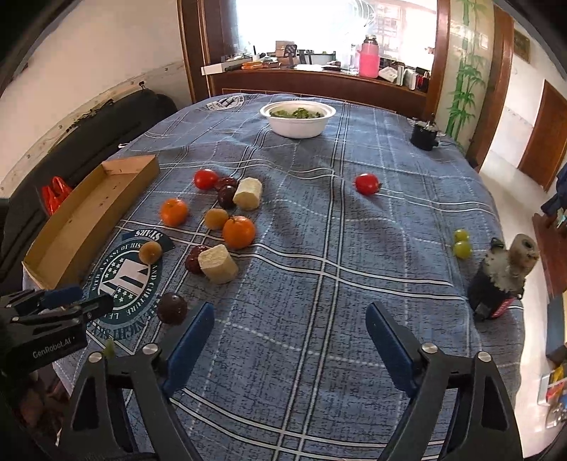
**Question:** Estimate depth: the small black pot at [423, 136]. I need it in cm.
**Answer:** 37 cm.

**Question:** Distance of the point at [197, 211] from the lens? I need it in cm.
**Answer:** 27 cm.

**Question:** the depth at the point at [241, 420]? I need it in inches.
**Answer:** 5 in.

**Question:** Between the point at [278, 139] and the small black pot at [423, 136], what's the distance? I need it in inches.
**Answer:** 12 in.

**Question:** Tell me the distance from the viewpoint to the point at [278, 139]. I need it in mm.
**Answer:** 370 mm.

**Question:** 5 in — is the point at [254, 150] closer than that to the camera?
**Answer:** No.

